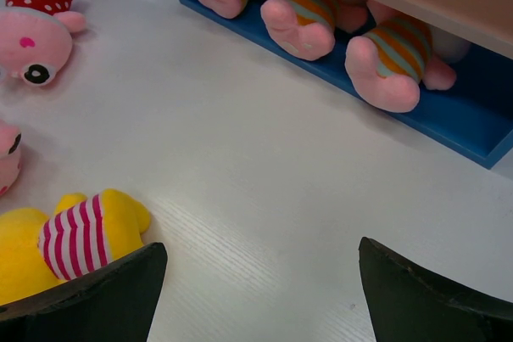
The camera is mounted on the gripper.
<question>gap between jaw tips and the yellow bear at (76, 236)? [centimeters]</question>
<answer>22.0 centimeters</answer>
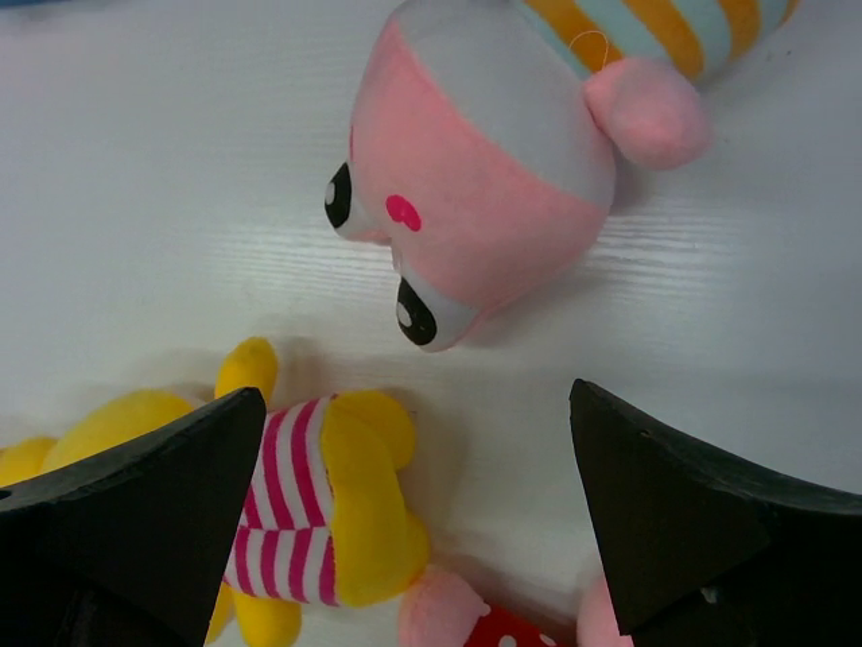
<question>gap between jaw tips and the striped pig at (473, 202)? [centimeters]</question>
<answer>6.1 centimeters</answer>
